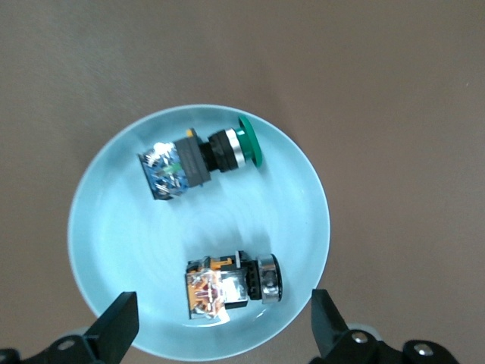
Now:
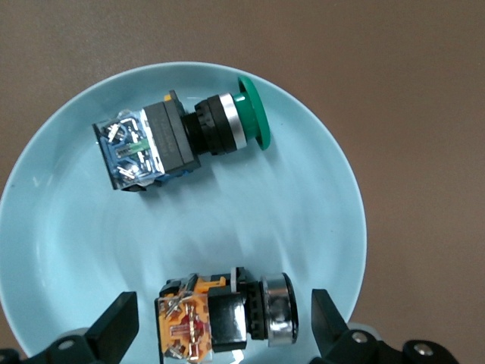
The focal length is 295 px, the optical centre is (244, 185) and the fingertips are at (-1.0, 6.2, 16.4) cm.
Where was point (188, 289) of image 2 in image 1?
[206, 267]
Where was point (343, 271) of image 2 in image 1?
[314, 251]
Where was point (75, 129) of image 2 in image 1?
[120, 154]
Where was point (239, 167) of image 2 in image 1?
[239, 178]
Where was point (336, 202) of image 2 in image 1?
[309, 203]
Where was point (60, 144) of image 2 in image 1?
[108, 166]
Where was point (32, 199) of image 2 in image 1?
[90, 206]
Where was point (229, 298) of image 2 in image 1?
[235, 272]
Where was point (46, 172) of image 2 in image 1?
[99, 187]
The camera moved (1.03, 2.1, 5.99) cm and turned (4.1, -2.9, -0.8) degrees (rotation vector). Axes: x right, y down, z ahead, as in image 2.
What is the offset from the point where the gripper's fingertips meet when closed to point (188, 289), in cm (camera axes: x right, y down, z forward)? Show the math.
Same point in image 1: (206, 267)
Lens distortion: small
Without the rotation = (206, 267) rotated by (-4.1, 2.9, 0.8) degrees = (219, 289)
Disparity in x = 219 - 188 = 31 px
Pixels from centre = 219 - 244 = -25 px
Depth = (focal length · move right - pixels from centre · move ahead) / disparity = (295 · 1.03 - (-25) · 5.99) / 31 = (303.85 - (-149.75)) / 31 = 453.6 / 31 = 14.6 cm
Right of the camera = (x - centre x) · depth / focal length = (188 - 244) · 14.6 / 295 = -2.8 cm
Down from the camera = (y - centre y) · depth / focal length = (289 - 185) · 14.6 / 295 = 5.1 cm
Offset = (right, down, depth) - fingertips = (-2.8, 5.1, 14.6) - (-1.0, 6.2, 16.4) = (-1.8, -1.1, -1.8) cm
Between the fingers? maybe
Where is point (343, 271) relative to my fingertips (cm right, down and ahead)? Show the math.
Same point in image 1: (314, 251)
Lens distortion: small
Without the rotation = (314, 251) rotated by (-4.1, 2.9, 0.8) degrees = (330, 276)
Disparity in x = 330 - 343 = -13 px
Pixels from centre = 330 - 244 = 86 px
Depth = (focal length · move right - pixels from centre · move ahead) / disparity = (295 · 1.03 - 86 · 5.99) / (-13) = (303.85 - 515.14) / (-13) = -211.29 / (-13) = 16.3 cm
Right of the camera = (x - centre x) · depth / focal length = (343 - 244) · 16.3 / 295 = 5.5 cm
Down from the camera = (y - centre y) · depth / focal length = (271 - 185) · 16.3 / 295 = 4.8 cm
Offset = (right, down, depth) - fingertips = (5.5, 4.8, 16.3) - (-1.0, 6.2, 16.4) = (6.5, -1.4, -0.1) cm
Between the fingers? no
